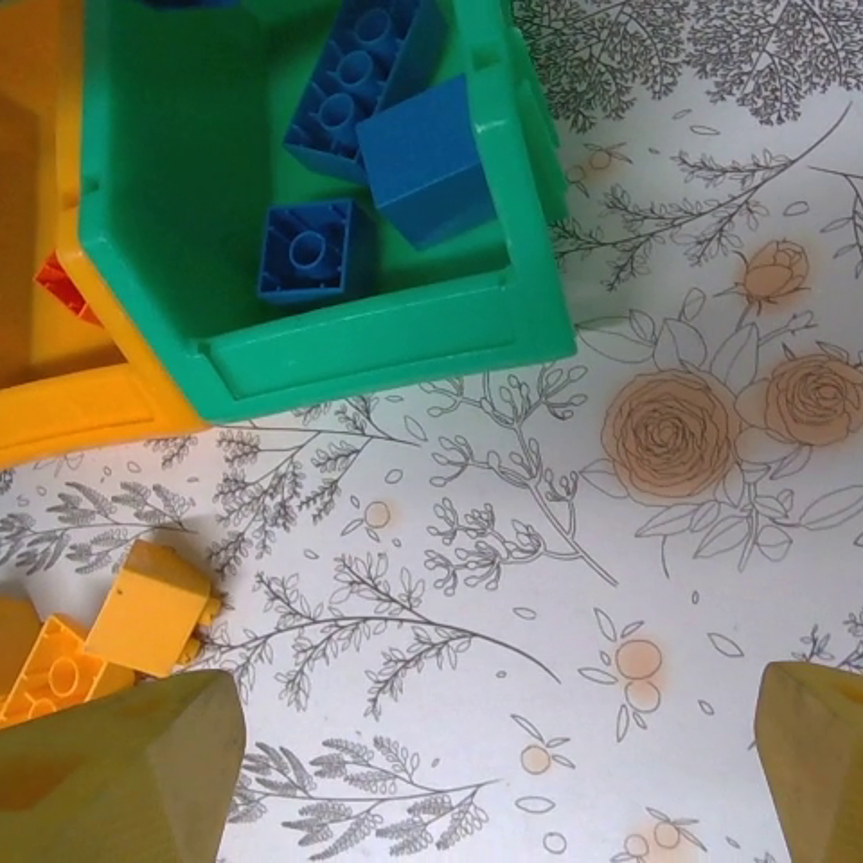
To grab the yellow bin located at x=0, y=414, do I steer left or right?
Left

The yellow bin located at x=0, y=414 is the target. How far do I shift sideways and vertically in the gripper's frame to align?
Left 16.7 cm, down 2.4 cm

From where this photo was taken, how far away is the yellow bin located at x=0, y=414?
Roughly 23.7 cm

